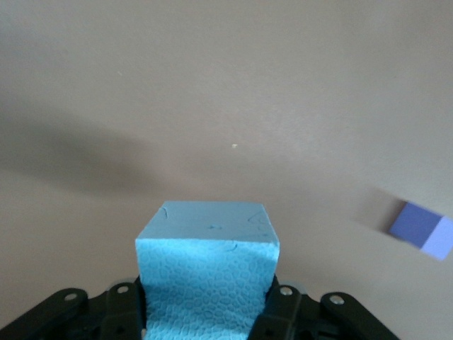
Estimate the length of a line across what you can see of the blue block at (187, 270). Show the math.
True size ≈ 5.7 cm
Edge pixels: (139, 270), (274, 270)
Size in the image = 274 - 139 = 135 px
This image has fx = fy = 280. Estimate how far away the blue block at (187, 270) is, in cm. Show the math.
Depth = focal length · true size / size in the image = 280 · 5.7 / 135 = 11.8 cm
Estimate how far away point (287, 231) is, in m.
0.394
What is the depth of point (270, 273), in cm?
11.6
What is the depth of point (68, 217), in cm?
30.5
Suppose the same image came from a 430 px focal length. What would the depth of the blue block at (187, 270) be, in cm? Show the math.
Depth = focal length · true size / size in the image = 430 · 5.7 / 135 = 18.2 cm
